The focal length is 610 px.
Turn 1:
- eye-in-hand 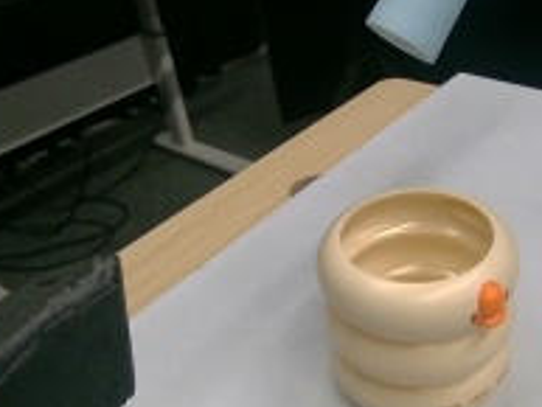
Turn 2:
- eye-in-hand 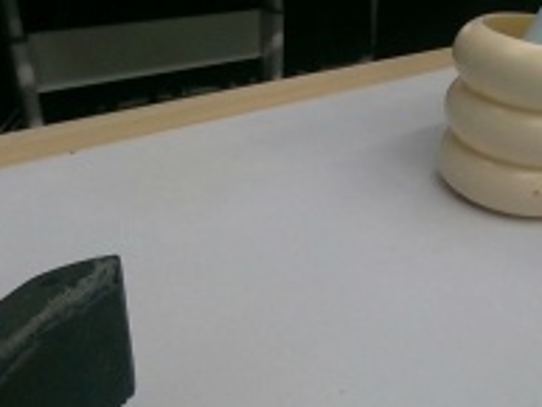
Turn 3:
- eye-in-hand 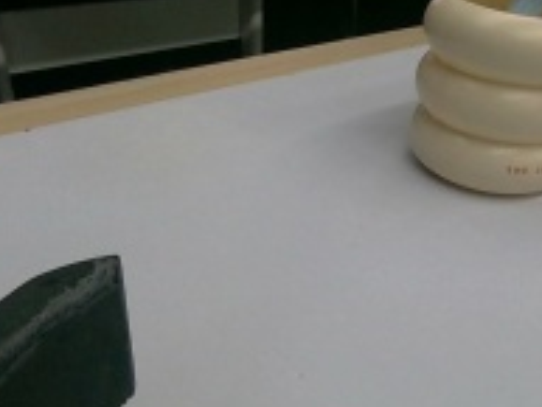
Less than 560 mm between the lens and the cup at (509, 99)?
Yep.
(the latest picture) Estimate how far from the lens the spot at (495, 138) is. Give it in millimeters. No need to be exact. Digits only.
315
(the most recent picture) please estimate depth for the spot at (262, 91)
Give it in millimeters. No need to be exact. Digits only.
466
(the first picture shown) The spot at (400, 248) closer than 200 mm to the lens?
Nope.
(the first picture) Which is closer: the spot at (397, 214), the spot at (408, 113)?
spot at (397, 214)
